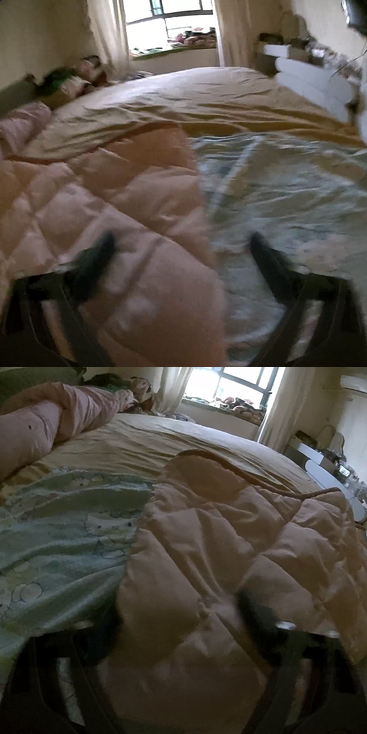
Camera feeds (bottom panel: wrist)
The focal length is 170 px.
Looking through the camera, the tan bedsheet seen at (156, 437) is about 64.8 centimeters away.
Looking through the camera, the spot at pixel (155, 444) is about 57.0 centimeters away.
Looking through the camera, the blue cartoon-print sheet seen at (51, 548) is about 20.5 centimeters away.
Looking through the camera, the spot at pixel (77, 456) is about 40.6 centimeters away.
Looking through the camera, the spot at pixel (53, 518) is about 24.1 centimeters away.
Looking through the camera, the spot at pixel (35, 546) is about 19.8 centimeters away.
